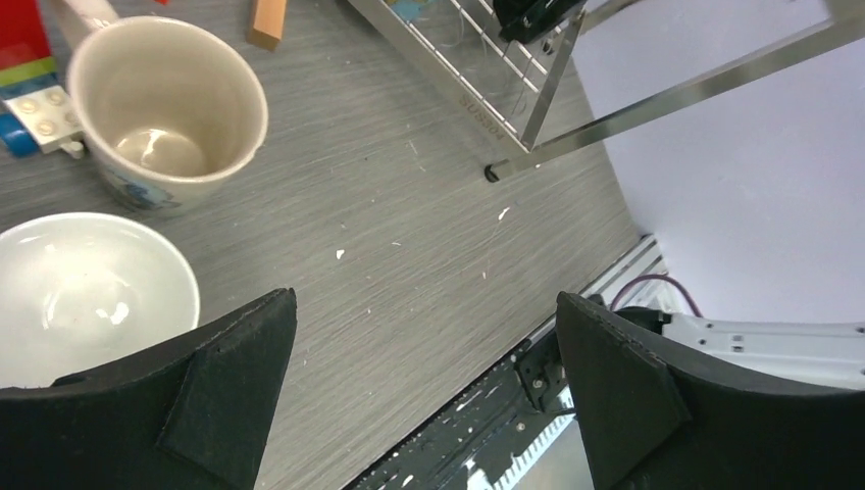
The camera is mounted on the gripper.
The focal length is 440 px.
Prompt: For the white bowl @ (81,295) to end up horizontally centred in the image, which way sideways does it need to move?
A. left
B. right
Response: B.

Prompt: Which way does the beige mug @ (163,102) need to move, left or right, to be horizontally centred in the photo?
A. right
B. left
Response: A.

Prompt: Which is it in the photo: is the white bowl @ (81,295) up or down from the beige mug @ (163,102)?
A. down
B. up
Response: A.

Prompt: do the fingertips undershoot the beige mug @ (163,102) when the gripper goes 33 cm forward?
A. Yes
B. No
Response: B.

